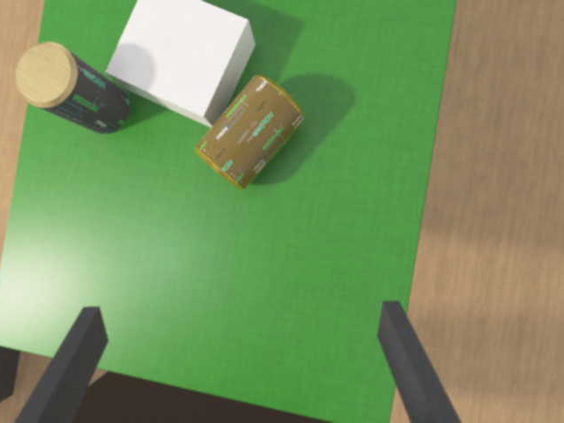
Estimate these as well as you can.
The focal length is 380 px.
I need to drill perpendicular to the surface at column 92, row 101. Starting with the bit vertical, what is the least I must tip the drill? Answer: 90 deg
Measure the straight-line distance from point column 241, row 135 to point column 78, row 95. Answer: 16.9 cm
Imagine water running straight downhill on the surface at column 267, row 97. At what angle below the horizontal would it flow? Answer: 2 deg
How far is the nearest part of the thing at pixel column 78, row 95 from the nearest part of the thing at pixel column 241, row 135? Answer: 11.1 cm
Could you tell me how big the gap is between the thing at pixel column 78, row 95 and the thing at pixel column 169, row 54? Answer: 0.5 cm
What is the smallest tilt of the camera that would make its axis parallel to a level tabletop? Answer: 86 deg
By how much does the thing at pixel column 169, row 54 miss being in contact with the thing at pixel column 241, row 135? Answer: 0.9 cm
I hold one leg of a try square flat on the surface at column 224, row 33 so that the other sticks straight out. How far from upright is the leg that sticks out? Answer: 0 deg
